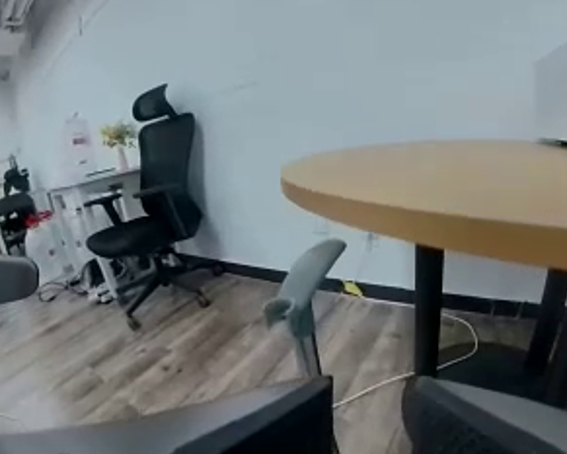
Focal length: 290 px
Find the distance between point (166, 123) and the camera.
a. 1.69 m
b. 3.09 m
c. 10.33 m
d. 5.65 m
a.

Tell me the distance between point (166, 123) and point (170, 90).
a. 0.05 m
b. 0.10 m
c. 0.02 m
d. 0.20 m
d.

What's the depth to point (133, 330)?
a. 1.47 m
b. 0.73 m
a.

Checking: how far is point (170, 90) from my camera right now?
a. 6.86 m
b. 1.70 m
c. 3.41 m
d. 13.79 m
b.

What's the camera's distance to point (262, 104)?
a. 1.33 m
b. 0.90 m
a.

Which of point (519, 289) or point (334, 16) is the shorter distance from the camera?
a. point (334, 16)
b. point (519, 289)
b.

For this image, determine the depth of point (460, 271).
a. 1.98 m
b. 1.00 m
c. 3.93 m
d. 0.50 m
b.

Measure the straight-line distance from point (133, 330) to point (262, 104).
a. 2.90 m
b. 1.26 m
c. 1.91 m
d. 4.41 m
b.

